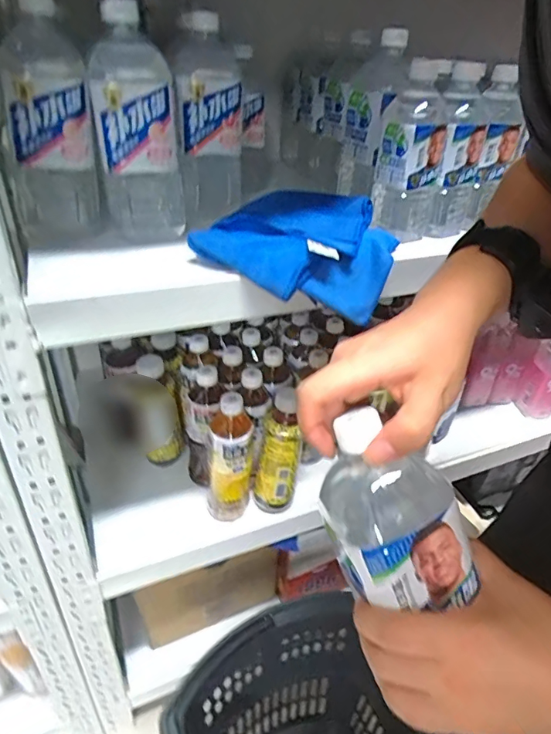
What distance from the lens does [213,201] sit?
1.944ft

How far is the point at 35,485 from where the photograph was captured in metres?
0.528

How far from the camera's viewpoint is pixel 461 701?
27.0 centimetres

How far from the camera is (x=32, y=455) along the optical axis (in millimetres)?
503

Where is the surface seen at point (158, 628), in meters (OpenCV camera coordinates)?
(-0.208, 0.468, 0.877)

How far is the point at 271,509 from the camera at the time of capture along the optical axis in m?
0.754

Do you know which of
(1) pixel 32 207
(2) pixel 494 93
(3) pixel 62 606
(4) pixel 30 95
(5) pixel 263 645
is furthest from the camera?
(5) pixel 263 645

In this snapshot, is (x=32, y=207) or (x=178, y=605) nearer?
(x=32, y=207)

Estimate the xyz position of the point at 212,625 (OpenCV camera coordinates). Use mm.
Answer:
(-121, 502, 949)

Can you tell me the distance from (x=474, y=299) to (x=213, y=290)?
0.817 ft

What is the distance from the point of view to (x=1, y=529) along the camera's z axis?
0.546 metres

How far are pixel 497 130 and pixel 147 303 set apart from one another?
18.12 inches

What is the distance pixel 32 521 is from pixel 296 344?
0.491 metres

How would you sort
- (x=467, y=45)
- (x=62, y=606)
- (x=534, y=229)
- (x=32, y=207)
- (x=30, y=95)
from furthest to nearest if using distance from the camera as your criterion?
(x=467, y=45) > (x=62, y=606) > (x=32, y=207) > (x=30, y=95) > (x=534, y=229)

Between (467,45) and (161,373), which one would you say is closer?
(161,373)

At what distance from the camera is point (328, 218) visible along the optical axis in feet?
1.824

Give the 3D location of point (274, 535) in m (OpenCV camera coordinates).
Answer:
(-0.001, 0.264, 0.758)

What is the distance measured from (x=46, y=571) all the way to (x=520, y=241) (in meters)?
0.638

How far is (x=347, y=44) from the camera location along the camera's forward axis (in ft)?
2.284

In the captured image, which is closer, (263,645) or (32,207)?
(32,207)

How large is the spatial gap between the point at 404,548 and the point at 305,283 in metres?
0.278

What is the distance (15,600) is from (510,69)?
2.988 feet

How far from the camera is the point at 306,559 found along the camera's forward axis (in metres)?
0.898
